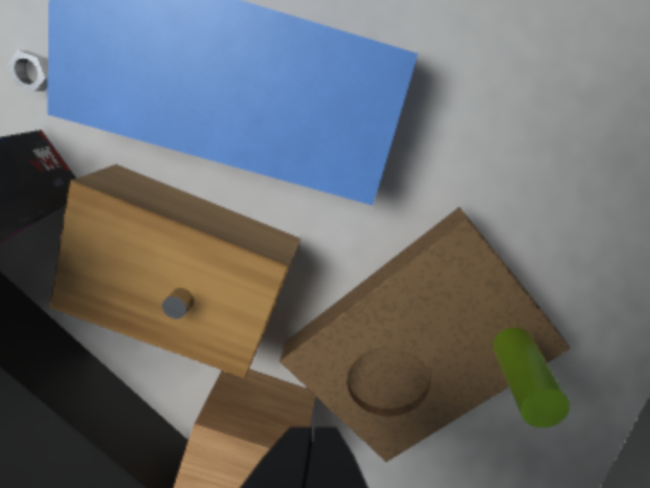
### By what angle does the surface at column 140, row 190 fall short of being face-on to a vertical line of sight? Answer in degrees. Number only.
90

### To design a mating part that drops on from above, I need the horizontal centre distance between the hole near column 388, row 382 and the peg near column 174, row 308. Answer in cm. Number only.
7.2

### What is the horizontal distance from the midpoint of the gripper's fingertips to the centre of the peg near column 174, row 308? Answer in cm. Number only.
4.7

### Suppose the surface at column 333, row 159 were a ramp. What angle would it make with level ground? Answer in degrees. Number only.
0

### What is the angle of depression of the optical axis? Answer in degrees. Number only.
70

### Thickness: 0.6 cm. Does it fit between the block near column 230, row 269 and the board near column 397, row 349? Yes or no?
yes

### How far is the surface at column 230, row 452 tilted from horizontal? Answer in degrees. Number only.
0

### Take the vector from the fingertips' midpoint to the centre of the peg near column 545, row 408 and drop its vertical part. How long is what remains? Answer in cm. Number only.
5.9

